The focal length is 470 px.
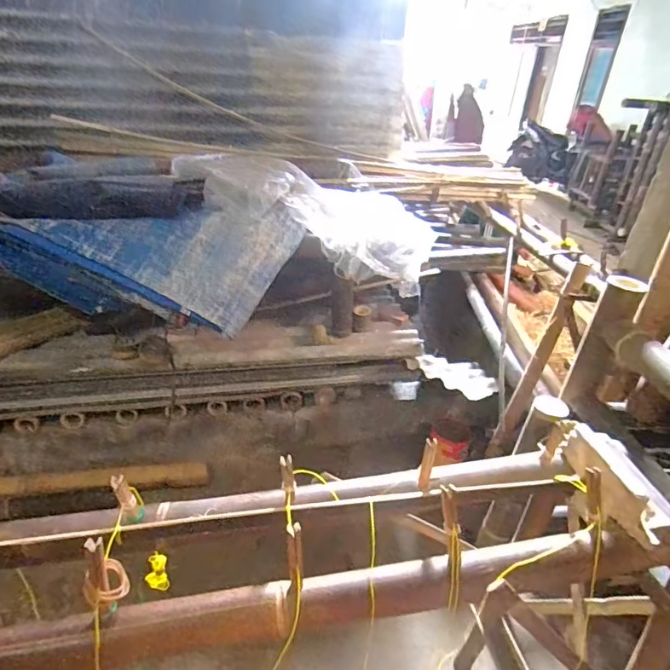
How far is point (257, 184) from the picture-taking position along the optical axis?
138.6 cm

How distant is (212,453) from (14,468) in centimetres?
65.4

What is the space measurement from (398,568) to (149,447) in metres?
1.329

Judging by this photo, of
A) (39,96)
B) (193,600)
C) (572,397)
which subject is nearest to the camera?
(193,600)

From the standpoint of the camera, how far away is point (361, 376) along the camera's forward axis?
1.707 meters

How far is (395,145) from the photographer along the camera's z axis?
2150mm

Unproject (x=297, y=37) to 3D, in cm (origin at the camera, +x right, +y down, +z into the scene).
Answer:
(-15.2, -118.8, 188.8)

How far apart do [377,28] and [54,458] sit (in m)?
2.063

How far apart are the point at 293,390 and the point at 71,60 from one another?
1.506 meters

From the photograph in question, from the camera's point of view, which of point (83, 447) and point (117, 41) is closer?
point (83, 447)

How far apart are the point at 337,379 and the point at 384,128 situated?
1159mm

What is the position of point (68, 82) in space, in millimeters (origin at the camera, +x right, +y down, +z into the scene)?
(-1008, -956, 1785)

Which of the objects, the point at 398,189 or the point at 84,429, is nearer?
the point at 84,429

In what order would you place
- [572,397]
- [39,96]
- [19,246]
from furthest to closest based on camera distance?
[39,96], [19,246], [572,397]

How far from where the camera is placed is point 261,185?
138.3cm

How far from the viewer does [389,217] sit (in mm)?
1656

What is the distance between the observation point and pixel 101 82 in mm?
1824

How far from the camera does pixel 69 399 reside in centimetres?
155.5

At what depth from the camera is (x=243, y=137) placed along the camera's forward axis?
194.0 cm

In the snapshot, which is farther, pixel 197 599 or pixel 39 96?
pixel 39 96

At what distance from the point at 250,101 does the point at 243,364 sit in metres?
1.091

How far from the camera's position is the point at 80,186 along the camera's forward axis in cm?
131.4

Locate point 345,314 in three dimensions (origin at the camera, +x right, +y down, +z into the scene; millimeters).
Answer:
(37, -72, 1636)
